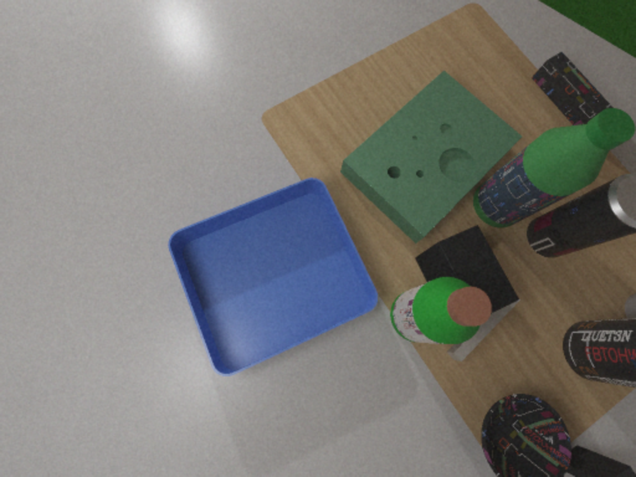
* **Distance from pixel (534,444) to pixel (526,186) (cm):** 26.7 cm
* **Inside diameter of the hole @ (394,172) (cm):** 1.6 cm
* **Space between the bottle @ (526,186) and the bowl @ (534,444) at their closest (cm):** 18.7 cm
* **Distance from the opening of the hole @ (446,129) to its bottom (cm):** 0.4 cm
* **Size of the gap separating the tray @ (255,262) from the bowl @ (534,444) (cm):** 15.0 cm
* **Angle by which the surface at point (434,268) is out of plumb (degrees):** 0°
